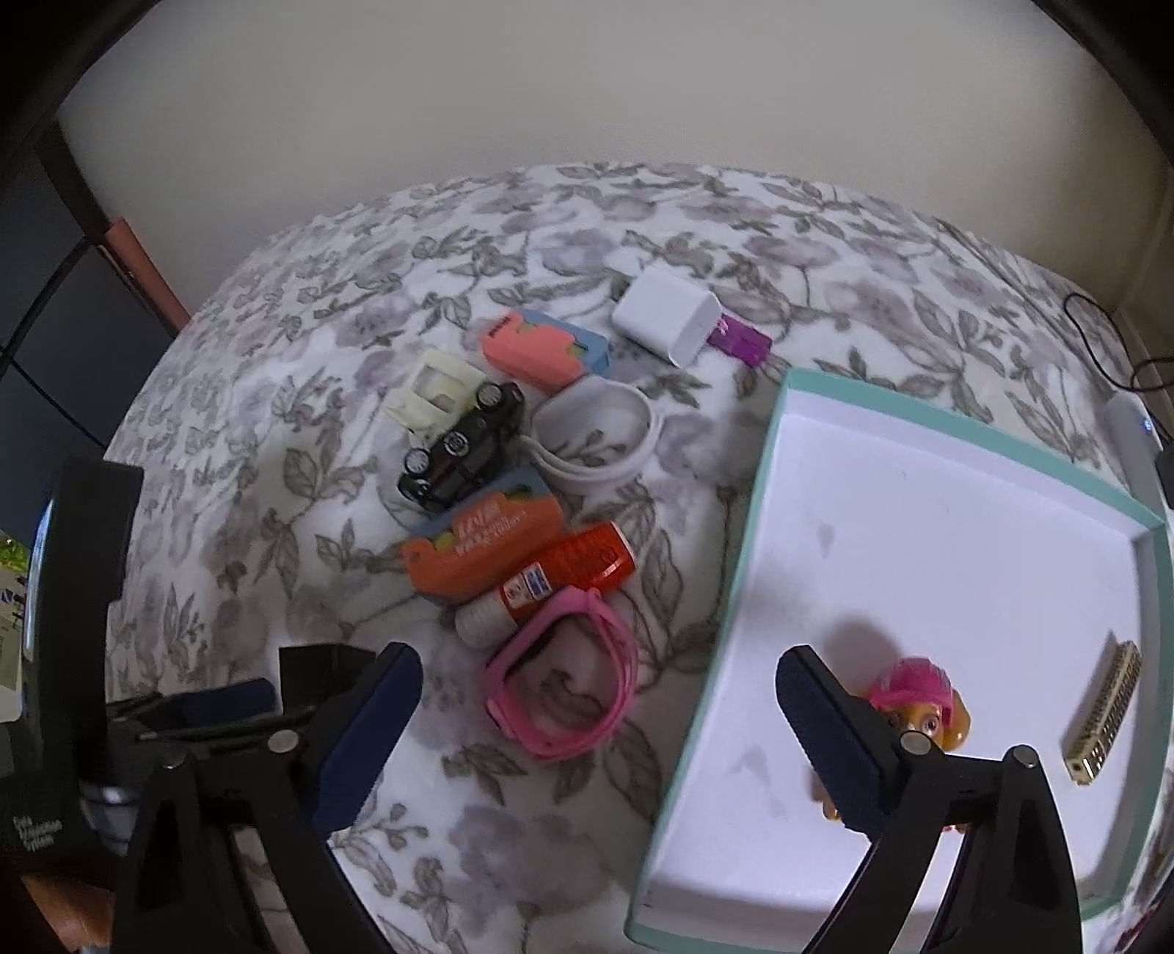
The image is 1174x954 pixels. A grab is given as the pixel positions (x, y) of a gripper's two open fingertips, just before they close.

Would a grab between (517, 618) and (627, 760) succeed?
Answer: Yes

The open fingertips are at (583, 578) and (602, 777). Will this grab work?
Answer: Yes

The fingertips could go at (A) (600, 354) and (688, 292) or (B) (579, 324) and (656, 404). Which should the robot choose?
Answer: A

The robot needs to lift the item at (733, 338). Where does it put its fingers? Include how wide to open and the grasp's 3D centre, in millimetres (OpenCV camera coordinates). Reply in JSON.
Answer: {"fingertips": [[613, 300], [720, 363]], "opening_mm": 80, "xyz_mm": [36, -102, 227]}

